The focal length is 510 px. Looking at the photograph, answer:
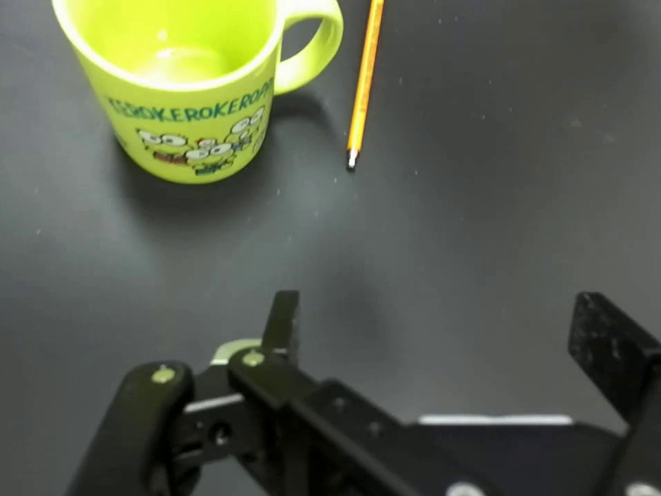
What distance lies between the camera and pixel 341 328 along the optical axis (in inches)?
10.88

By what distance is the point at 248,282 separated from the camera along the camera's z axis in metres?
0.273

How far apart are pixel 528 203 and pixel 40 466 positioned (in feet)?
0.986

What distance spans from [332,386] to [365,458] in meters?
0.020

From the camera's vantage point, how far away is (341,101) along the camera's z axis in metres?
0.311

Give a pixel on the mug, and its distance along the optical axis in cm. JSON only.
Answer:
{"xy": [191, 131], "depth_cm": 22.7}

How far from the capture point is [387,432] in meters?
0.084

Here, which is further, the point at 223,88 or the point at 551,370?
the point at 551,370

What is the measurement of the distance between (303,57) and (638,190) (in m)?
0.239

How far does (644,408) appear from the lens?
89mm

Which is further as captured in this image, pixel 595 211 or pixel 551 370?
pixel 595 211

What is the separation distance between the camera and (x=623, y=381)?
0.130 meters

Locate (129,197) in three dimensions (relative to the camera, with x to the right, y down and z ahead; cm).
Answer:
(-10.7, -2.7, 27.2)

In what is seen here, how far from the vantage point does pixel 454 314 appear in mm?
290

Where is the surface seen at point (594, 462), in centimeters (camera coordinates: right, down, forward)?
(4.5, 3.6, 8.4)

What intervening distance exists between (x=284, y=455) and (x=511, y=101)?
0.303 m

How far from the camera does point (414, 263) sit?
0.293 meters

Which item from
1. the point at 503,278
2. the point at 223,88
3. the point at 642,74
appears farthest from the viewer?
the point at 642,74
